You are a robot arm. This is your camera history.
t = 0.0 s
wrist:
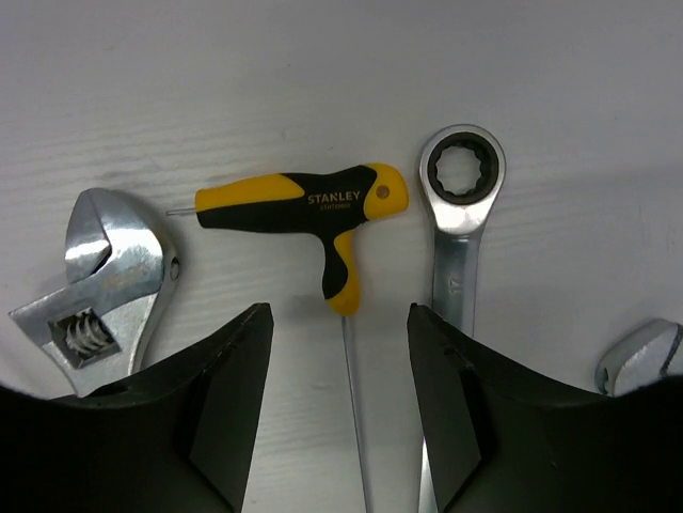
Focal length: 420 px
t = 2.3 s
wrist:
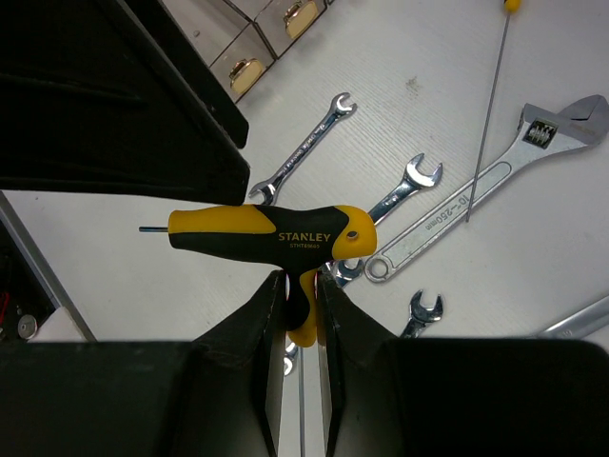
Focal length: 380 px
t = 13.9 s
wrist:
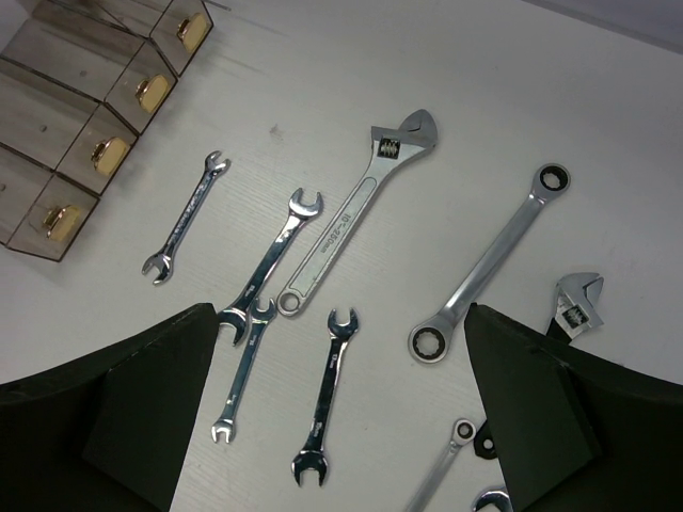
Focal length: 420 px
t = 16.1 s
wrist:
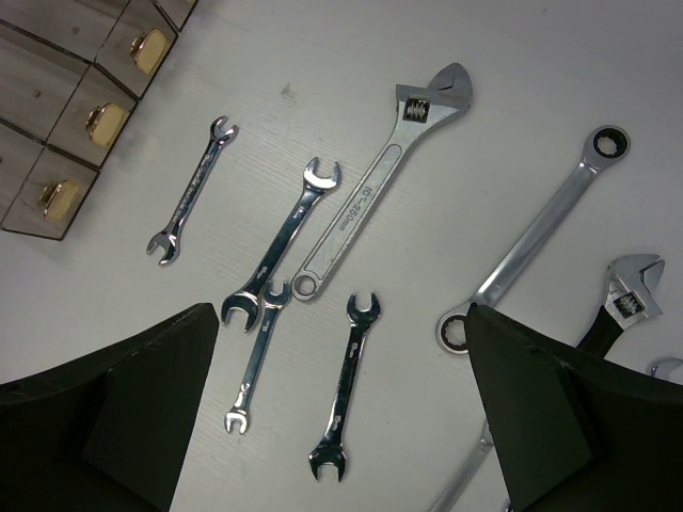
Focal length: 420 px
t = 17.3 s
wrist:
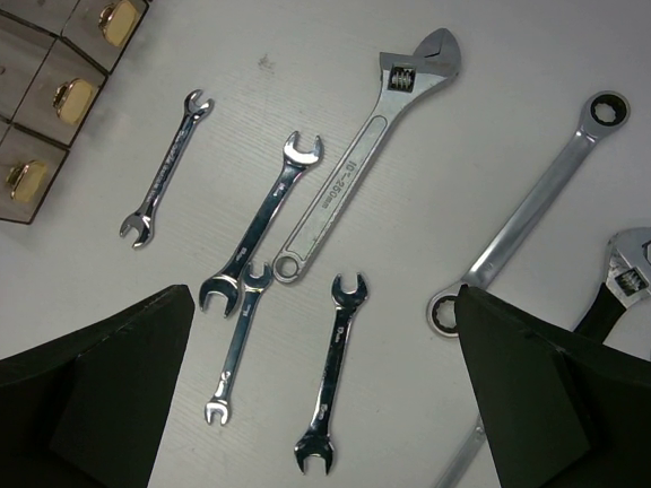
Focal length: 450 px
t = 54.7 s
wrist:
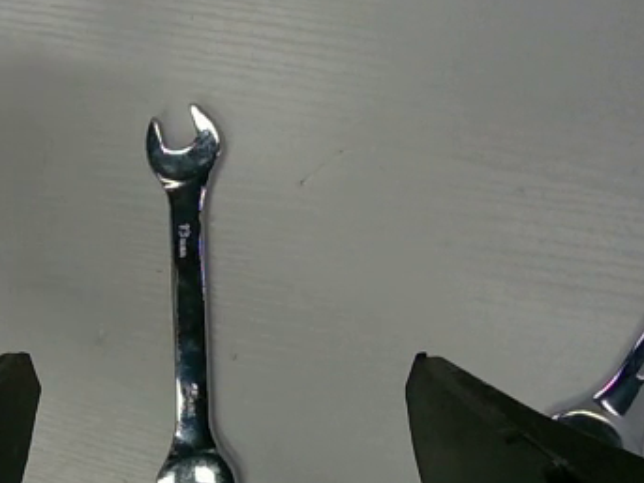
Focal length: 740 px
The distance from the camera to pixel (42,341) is eleven inches.
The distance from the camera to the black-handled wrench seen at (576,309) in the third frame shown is fourteen inches.
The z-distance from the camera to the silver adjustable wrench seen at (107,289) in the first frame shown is six inches.
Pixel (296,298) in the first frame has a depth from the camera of seven inches.
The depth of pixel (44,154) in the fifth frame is fifteen inches.
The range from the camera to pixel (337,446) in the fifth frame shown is fourteen inches.
